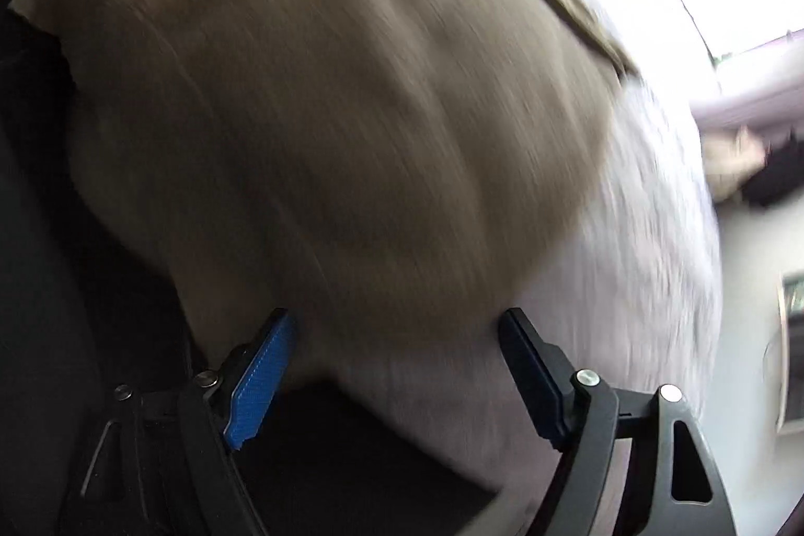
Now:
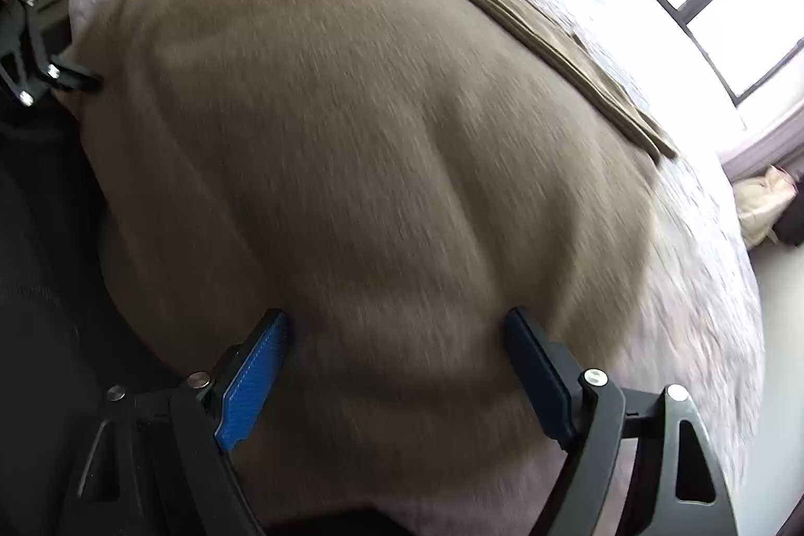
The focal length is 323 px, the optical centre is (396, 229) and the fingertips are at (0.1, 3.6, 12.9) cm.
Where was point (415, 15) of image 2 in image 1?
out of view
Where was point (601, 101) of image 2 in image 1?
[568, 14]
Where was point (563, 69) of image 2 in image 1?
out of view
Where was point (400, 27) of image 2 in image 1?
out of view
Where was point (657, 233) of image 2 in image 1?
[619, 145]
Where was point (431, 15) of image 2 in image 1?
out of view
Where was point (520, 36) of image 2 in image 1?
out of view
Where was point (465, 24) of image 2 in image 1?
out of view
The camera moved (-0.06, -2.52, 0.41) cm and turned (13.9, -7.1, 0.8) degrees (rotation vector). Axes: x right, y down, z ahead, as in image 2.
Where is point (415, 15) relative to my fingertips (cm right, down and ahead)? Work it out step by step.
Match in image 1: out of view, so can't triangulate
Estimated depth ≈ 14.6 cm
Right of the camera ≈ 1.0 cm
Down from the camera ≈ -11.6 cm
Offset = (right, down, depth) - fingertips = (1.0, -11.6, 14.6) - (0.1, 3.6, 12.9) = (0.9, -15.2, 1.7) cm
If I closed now, would that point be between the fingertips? no
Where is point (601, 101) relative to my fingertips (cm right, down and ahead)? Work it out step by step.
Match in image 1: (568, 14)
Lens distortion: too large to triangulate
Estimated depth ≈ 20.9 cm
Right of the camera ≈ 16.7 cm
Down from the camera ≈ -10.4 cm
Offset = (right, down, depth) - fingertips = (16.7, -10.4, 20.9) - (0.1, 3.6, 12.9) = (16.6, -14.0, 8.0) cm
If I closed now, would that point be between the fingertips? no
